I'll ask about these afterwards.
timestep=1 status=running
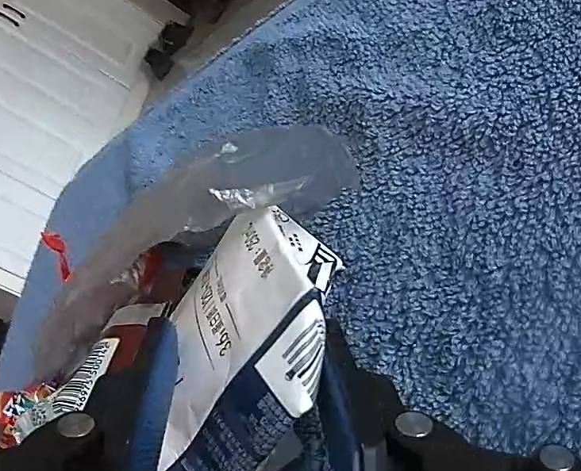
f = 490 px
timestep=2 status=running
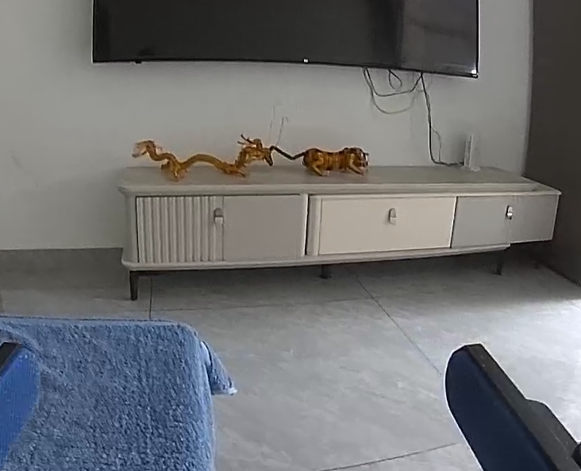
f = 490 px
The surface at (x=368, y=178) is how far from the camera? 1.774 m.
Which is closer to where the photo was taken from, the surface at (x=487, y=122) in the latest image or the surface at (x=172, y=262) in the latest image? The surface at (x=172, y=262) in the latest image.
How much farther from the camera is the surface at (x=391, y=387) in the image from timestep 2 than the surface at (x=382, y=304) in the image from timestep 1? 1.097 m.
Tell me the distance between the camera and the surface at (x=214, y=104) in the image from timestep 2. 1.723 m.
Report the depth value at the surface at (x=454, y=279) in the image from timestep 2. 1.910 m.
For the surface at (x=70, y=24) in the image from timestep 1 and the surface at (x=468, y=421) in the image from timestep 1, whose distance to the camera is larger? The surface at (x=70, y=24) in the image from timestep 1.
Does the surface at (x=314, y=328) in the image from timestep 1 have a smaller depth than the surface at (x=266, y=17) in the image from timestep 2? Yes.
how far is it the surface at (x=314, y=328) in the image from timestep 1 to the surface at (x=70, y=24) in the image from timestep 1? 2.397 m.
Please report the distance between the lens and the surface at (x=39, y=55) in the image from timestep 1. 1.847 m.
